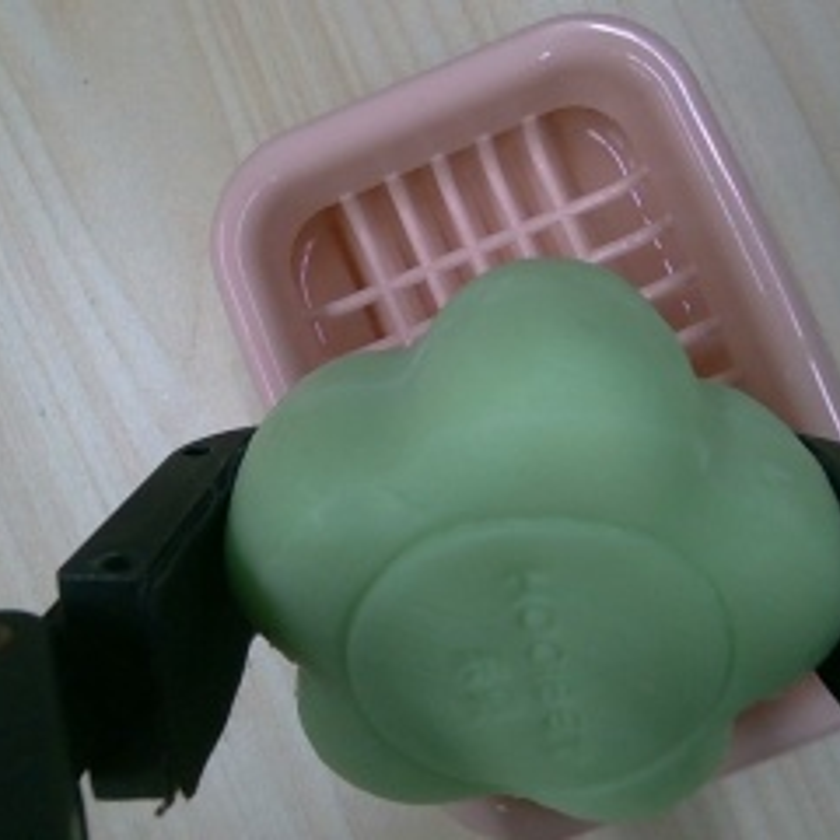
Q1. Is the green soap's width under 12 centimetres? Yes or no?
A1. yes

